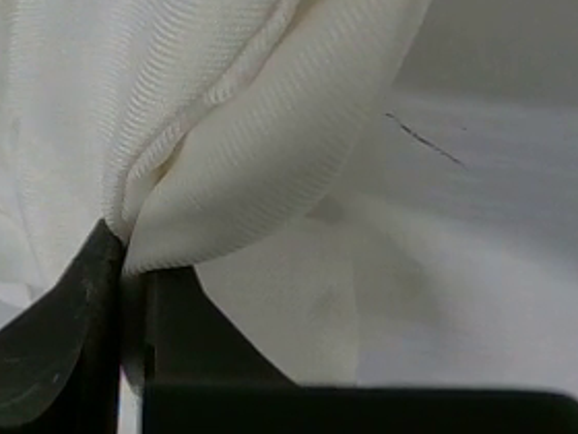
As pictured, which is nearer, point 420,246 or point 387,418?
point 387,418

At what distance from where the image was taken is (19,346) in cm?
8.7

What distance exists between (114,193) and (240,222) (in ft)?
0.067

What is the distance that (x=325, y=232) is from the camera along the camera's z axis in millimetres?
173

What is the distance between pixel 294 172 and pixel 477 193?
0.039 meters

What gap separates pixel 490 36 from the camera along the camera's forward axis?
122 mm

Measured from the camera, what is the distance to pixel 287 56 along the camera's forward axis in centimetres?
11.3

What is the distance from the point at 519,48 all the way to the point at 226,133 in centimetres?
4.4

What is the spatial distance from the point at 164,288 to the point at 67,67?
5.1 centimetres

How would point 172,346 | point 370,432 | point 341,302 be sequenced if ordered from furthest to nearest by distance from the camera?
point 341,302 → point 172,346 → point 370,432

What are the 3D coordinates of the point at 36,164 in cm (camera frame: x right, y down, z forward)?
(-5.2, -1.1, 16.2)

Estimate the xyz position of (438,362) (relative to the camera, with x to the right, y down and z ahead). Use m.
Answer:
(0.033, 0.032, 0.193)

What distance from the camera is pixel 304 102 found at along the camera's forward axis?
0.116 m

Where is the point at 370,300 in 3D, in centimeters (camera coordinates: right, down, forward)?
(1.7, 1.8, 18.7)

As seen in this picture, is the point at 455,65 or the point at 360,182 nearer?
the point at 455,65

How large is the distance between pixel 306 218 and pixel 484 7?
65 millimetres

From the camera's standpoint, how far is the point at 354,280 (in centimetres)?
18.3

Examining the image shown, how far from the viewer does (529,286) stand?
159mm

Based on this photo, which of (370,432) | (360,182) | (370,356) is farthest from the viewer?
(370,356)

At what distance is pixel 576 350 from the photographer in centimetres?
16.7

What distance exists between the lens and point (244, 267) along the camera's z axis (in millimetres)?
157

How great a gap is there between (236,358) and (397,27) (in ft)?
0.170

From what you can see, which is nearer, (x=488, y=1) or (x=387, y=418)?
(x=387, y=418)
